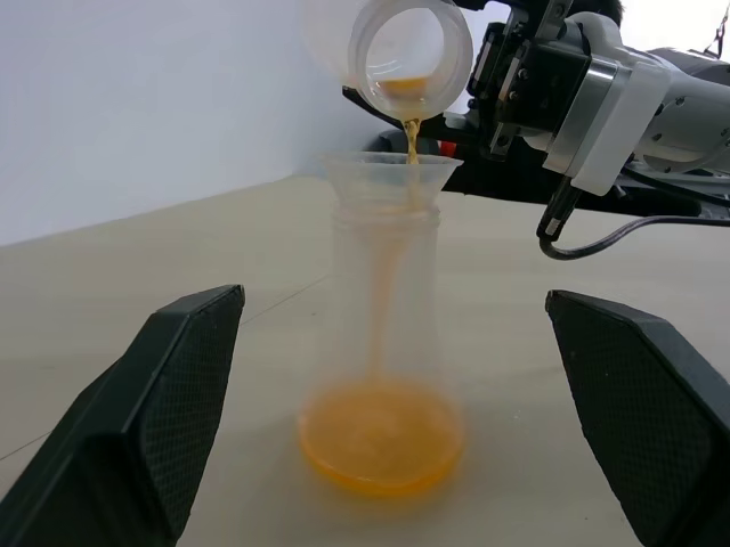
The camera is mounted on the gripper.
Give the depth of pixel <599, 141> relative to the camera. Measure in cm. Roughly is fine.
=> roughly 18 cm
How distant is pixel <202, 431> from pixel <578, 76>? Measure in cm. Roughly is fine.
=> roughly 18 cm
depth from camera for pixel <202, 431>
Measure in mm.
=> roughly 75 mm
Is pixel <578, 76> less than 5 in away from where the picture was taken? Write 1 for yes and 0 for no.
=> 0
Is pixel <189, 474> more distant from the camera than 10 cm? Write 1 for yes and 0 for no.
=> 0
